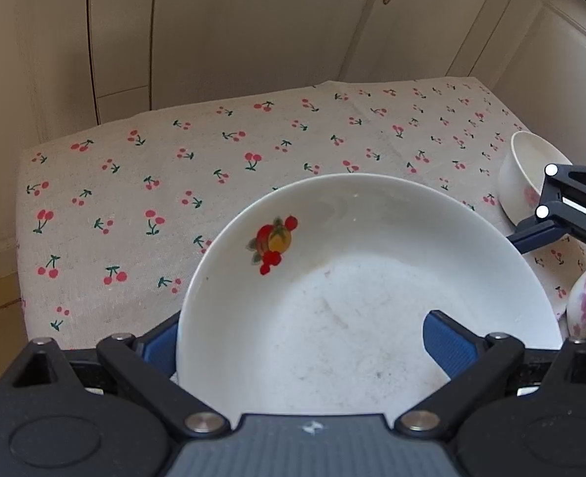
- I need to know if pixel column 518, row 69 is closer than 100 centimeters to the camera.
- yep
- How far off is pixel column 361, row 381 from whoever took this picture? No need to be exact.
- around 15 centimeters
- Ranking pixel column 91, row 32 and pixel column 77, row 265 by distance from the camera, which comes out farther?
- pixel column 91, row 32
